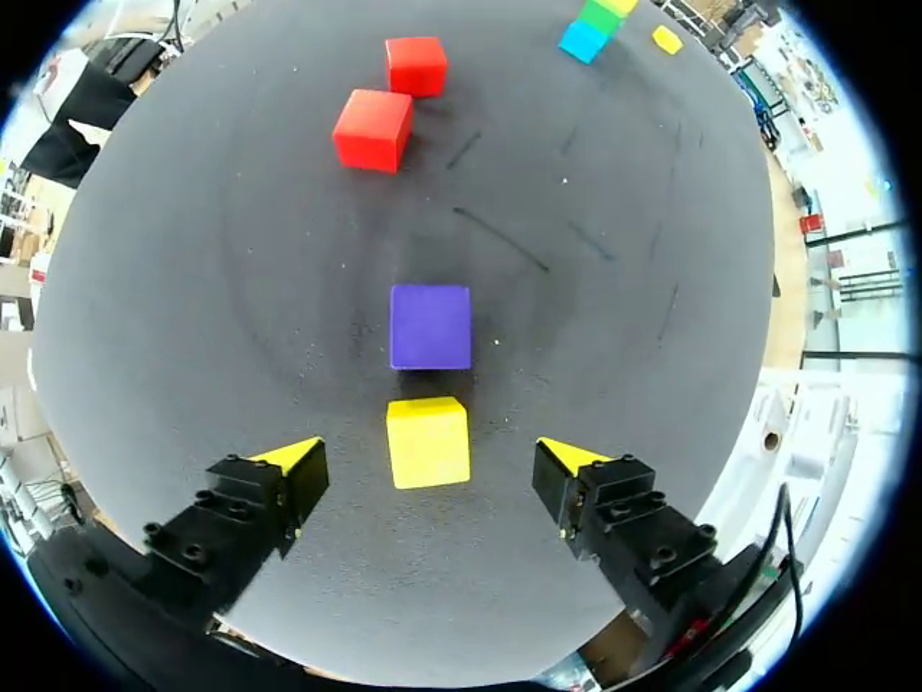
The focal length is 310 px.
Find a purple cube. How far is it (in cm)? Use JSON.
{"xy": [430, 316], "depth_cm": 10.9}
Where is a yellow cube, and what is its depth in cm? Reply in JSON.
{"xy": [427, 428], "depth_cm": 10.8}
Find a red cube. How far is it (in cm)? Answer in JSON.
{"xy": [408, 78], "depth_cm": 12.0}
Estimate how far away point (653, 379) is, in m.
0.156
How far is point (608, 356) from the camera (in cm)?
15.2
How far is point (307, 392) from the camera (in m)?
0.133
